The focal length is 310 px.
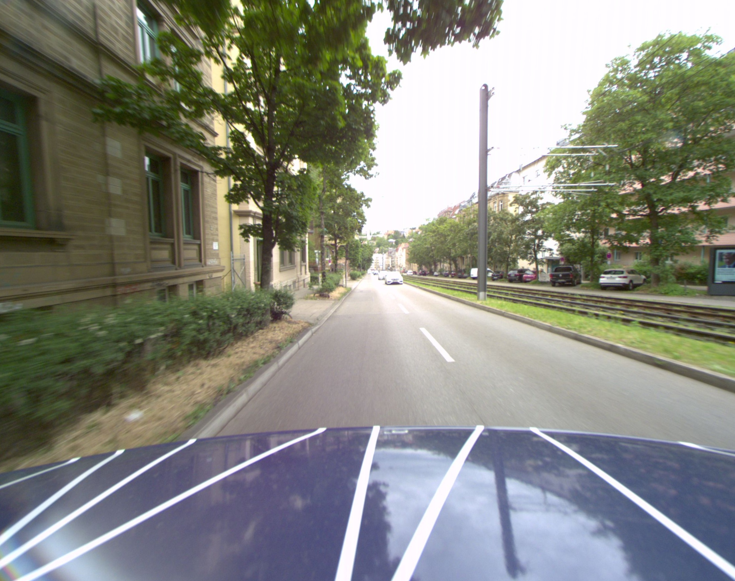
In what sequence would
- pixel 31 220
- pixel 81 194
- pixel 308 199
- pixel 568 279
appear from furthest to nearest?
1. pixel 568 279
2. pixel 308 199
3. pixel 81 194
4. pixel 31 220

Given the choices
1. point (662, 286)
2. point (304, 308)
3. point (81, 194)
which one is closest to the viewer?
point (81, 194)

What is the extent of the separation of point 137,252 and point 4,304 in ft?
9.04

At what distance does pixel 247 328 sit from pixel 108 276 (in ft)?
10.7

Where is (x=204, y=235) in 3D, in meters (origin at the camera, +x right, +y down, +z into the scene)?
(-5.20, -1.79, 9.95)

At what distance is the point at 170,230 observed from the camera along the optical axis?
27.3 ft

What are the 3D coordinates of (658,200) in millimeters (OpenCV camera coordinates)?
(16000, -4911, 16009)

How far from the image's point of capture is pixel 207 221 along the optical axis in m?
10.0

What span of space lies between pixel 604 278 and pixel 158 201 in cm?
2674

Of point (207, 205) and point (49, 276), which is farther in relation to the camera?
point (207, 205)

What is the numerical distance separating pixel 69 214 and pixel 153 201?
2.83 m

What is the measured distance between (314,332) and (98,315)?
444cm

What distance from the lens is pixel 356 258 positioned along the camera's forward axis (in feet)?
153

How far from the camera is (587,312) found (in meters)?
10.9

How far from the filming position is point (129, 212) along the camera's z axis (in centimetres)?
683

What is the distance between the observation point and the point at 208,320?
441cm

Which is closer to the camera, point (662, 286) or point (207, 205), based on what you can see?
point (207, 205)

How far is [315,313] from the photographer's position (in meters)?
12.1

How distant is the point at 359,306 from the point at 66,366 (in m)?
12.3

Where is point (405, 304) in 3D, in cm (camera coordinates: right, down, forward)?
(191, 67, 1514)

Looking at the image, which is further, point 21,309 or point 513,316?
point 513,316

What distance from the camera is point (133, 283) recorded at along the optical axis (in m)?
6.90

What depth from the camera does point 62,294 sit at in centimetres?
540
